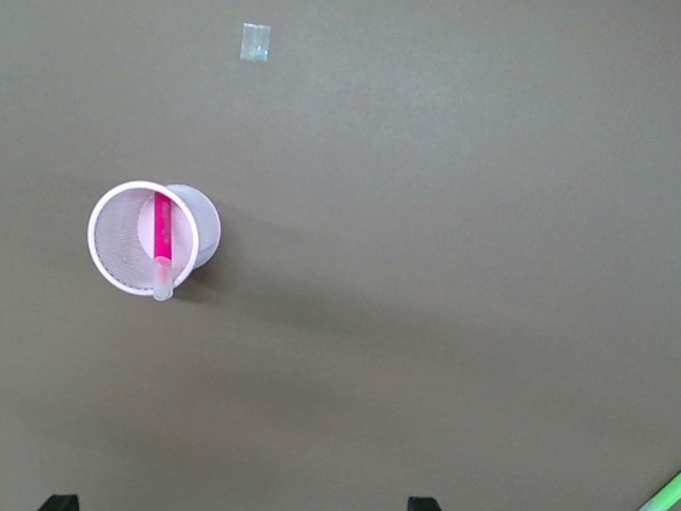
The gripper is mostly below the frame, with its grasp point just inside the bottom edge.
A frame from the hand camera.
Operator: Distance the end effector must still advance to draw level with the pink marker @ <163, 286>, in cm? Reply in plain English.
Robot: Moving straight along its axis, the tool tip reaches the level of the pink marker @ <163, 286> after 26.9 cm.
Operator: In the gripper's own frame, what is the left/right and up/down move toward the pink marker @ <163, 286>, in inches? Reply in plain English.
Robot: In the gripper frame, pointing the fingers straight at the pink marker @ <163, 286> calls for a shift of 3.2 in left and 1.9 in up.
